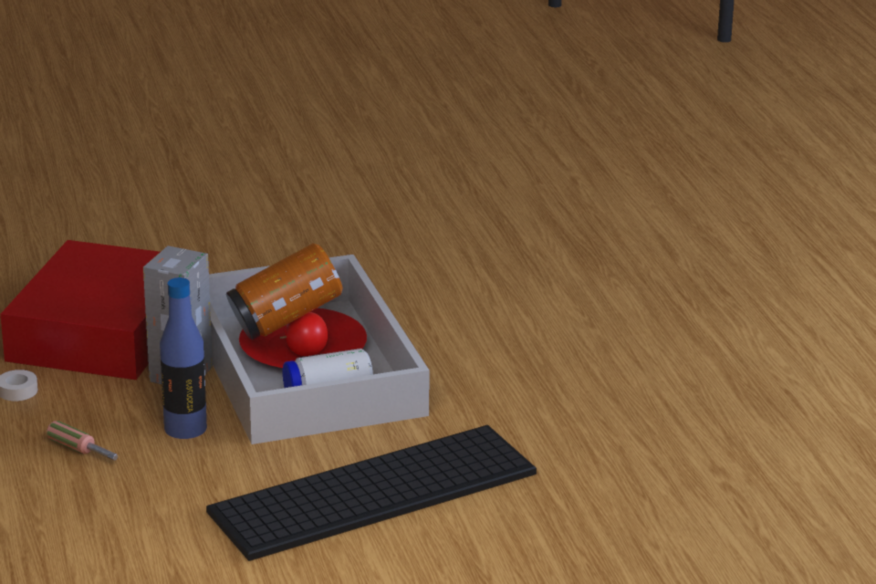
Question: Give me the range from the camera to the screwdriver located at <76, 440>. (Unit: feet) No need to be exact. Leave out the unit.
Answer: 10

Question: Give me the range from the camera to the jar located at <285, 291>. (Unit: feet) No need to be exact. Leave out the unit.
Answer: 11

Question: Give me the range from the camera to the point at <337, 360>. (Unit: feet) No need to be exact. Leave out the unit.
Answer: 11

Question: Give me the range from the camera to the keyboard located at <369, 492>. (Unit: feet) No need to be exact. Leave out the unit.
Answer: 10

Question: Give me the range from the camera to the point at <406, 380>. (Unit: feet) No need to be exact. Leave out the unit.
Answer: 11

Question: Give me the range from the camera to the point at <422, 507>. (Unit: feet) No need to be exact. Leave out the unit.
Answer: 10

Question: Estimate how far from the lens the point at <294, 351> is. (Unit: feet) No need to be exact. Leave out the unit.
Answer: 11

Question: What distance is the point at <826, 395> from the camera at? (Unit: feet) No need to be exact. Leave out the unit.
Answer: 11

